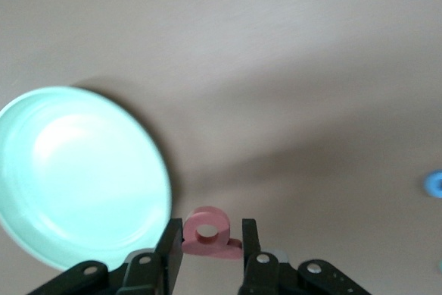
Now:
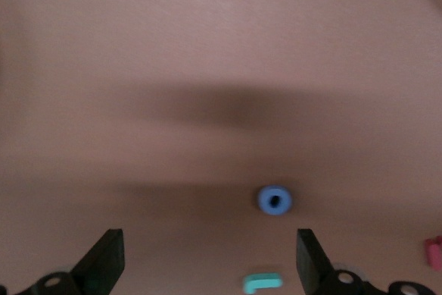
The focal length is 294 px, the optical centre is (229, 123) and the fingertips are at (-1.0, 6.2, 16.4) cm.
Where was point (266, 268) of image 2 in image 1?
out of view
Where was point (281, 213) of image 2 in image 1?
out of view
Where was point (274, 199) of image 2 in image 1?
out of view
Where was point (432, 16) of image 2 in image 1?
out of view
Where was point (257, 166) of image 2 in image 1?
[414, 159]
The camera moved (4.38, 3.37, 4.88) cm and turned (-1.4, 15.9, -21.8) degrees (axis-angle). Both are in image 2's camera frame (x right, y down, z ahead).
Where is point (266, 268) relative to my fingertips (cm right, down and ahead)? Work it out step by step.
In image 1: out of view, so can't triangulate
Estimated depth ≈ 26.7 cm
Right of the camera = (x - centre x) × depth / focal length = (266 - 229) × 26.7 / 294 = 3.4 cm
Down from the camera = (y - centre y) × depth / focal length = (268 - 123) × 26.7 / 294 = 13.2 cm
Offset = (right, down, depth) - fingertips = (3.4, 13.2, 26.7) - (-1.0, 6.2, 16.4) = (4.4, 7.0, 10.3) cm
Would closing now pinch that exact spot? no
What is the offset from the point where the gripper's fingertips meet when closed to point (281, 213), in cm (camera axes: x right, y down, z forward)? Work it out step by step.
In image 1: out of view, so can't triangulate
Estimated depth ≈ 24.7 cm
Right of the camera = (x - centre x) × depth / focal length = (281 - 229) × 24.7 / 294 = 4.4 cm
Down from the camera = (y - centre y) × depth / focal length = (213 - 123) × 24.7 / 294 = 7.6 cm
Offset = (right, down, depth) - fingertips = (4.4, 7.6, 24.7) - (-1.0, 6.2, 16.4) = (5.4, 1.4, 8.3) cm
Would closing now pinch that exact spot? no
